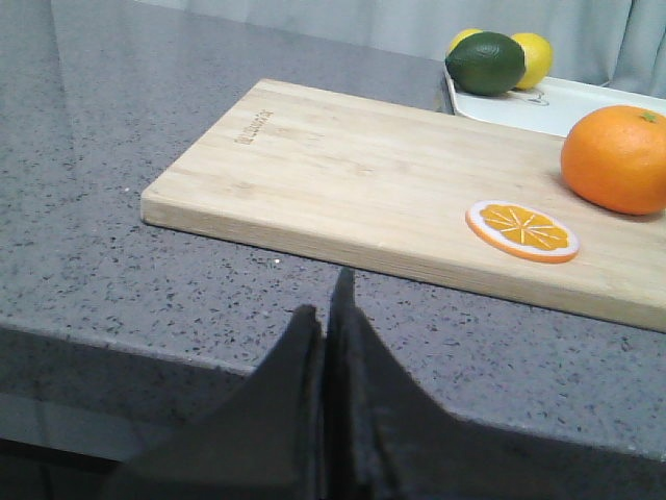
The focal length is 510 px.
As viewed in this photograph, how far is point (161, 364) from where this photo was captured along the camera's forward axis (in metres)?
0.187

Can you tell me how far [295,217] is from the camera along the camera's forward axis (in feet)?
0.838

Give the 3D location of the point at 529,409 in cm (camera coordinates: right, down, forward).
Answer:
(7.2, 6.8, 19.1)

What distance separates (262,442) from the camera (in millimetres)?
64

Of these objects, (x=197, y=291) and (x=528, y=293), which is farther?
(x=528, y=293)

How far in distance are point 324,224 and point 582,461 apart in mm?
145

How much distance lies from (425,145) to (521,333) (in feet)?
0.597

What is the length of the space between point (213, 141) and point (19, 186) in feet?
0.352

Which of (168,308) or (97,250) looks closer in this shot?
(168,308)

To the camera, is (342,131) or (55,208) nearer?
(55,208)

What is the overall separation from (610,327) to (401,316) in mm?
103

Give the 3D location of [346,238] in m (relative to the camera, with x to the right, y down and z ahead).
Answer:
(0.006, 0.005, 0.247)

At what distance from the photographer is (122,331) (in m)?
0.192

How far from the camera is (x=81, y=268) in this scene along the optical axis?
22.0cm

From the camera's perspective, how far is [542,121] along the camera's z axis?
1.761ft

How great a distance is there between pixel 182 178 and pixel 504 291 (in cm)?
17.3

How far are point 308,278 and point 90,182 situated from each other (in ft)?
0.457

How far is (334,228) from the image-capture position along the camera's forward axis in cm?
25.2

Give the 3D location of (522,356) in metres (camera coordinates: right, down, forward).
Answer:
(0.079, 0.054, 0.215)

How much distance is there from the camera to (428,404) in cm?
7.9

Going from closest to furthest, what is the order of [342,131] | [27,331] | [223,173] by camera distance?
[27,331] → [223,173] → [342,131]

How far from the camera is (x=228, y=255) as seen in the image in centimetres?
24.4

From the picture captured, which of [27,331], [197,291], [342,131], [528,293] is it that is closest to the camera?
[27,331]
